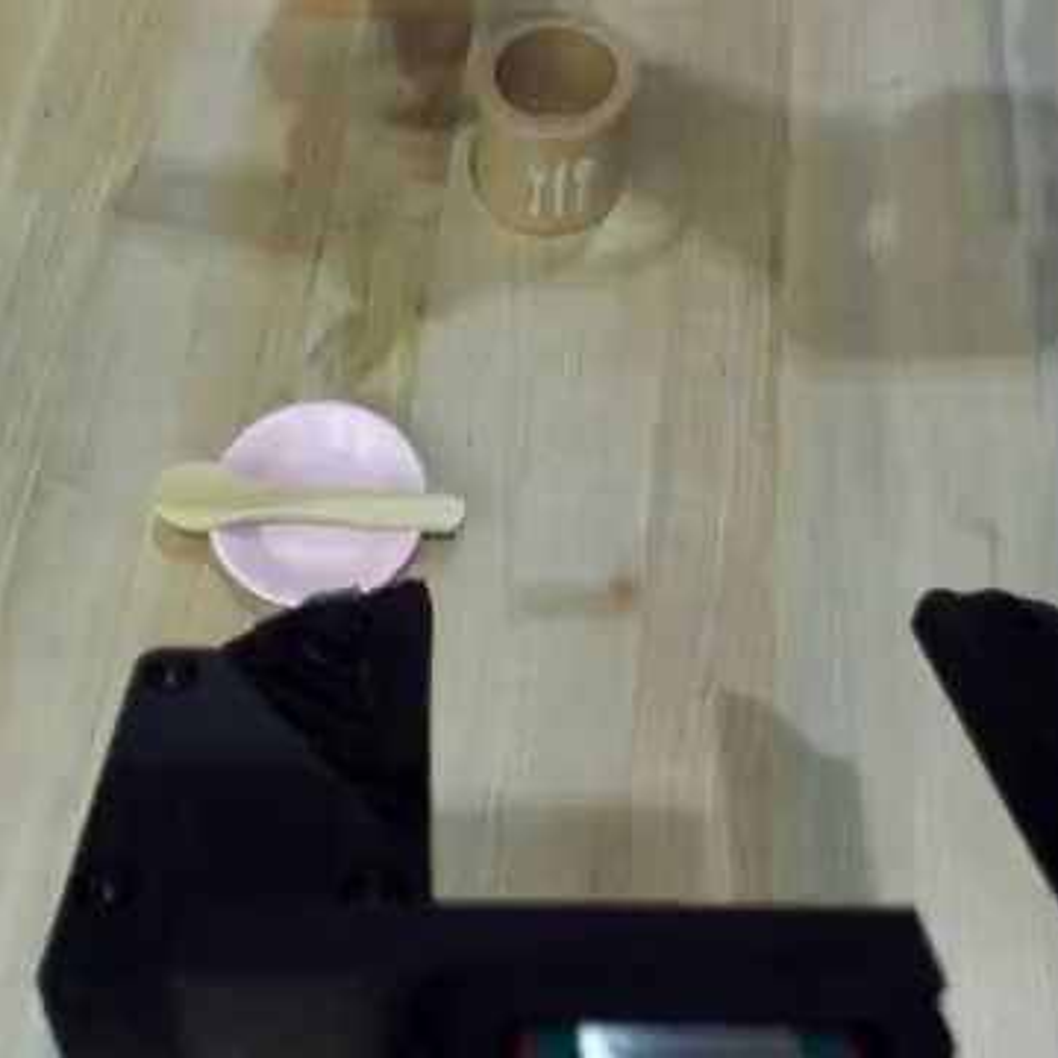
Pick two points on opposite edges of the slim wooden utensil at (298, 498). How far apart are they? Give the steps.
True span ~ 10.9 cm
Edges: (154, 497), (462, 501)
Apparent span = sqrt((462 - 154)**2 + (501 - 497)**2) = 308 px
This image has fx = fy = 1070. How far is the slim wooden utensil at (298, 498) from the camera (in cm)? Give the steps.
Depth = focal length * true span / apparent span = 1070 * 10.9 / 308 = 37.9 cm
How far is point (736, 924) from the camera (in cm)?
9.1
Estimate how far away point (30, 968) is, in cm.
34.3
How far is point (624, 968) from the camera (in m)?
0.088
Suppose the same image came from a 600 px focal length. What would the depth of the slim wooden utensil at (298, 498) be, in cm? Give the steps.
Depth = focal length * true span / apparent span = 600 * 10.9 / 308 = 21.2 cm
